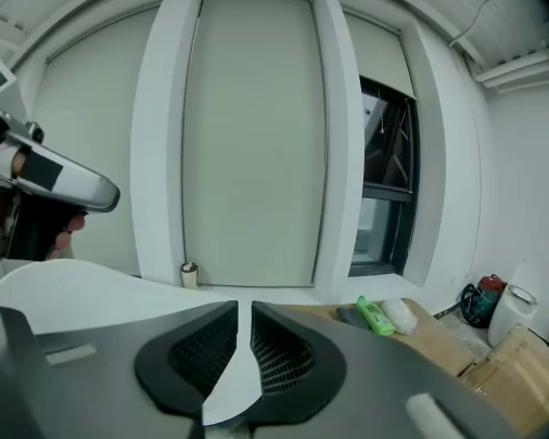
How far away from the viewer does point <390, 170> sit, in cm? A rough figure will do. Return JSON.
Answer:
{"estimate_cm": 129}
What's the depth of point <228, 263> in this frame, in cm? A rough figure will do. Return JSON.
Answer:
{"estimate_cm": 92}
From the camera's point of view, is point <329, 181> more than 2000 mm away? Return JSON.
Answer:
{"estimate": false}
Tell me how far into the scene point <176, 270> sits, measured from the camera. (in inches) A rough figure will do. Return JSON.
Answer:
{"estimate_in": 29}
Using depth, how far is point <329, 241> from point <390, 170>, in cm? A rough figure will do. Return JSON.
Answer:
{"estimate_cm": 97}
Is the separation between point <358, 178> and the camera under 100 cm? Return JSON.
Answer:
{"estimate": true}
